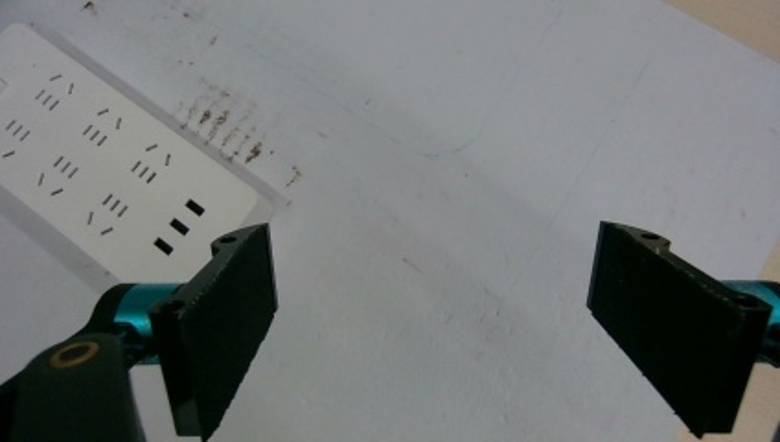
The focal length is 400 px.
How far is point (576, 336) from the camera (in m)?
0.239
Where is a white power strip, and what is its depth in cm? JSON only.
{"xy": [137, 196], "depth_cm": 23.5}
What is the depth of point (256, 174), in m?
0.266
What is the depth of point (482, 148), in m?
0.267
